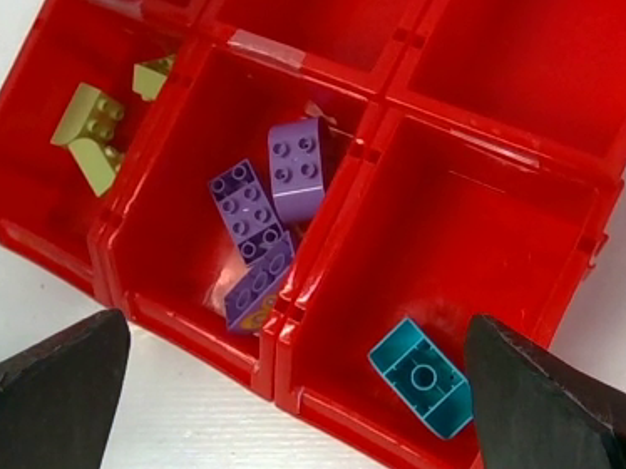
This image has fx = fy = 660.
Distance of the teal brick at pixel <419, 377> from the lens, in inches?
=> 14.0 inches.
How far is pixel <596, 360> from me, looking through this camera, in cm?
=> 35.8 centimeters.
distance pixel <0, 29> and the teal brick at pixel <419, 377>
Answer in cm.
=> 43.4 centimeters.
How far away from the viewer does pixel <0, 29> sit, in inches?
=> 21.0 inches.
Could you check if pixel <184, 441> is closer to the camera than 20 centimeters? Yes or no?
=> No.
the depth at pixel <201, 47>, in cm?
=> 37.9 centimeters.
